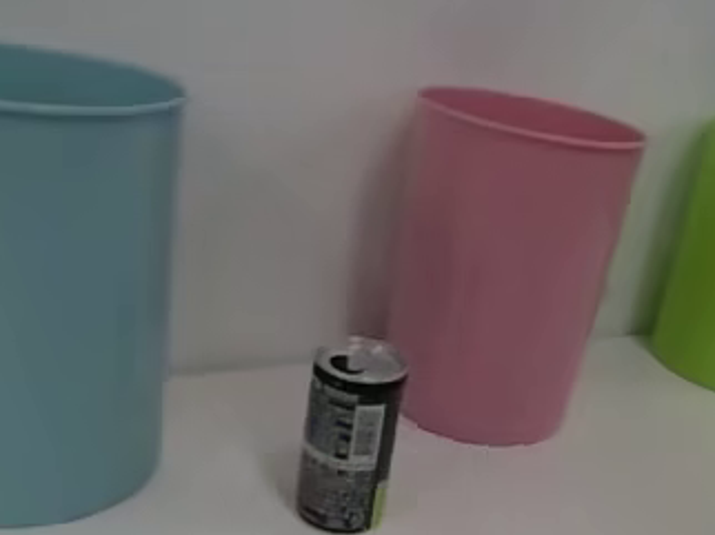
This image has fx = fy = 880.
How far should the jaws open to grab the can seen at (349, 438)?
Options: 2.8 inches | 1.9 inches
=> 1.9 inches
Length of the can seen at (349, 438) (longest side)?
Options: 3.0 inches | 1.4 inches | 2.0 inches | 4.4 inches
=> 4.4 inches
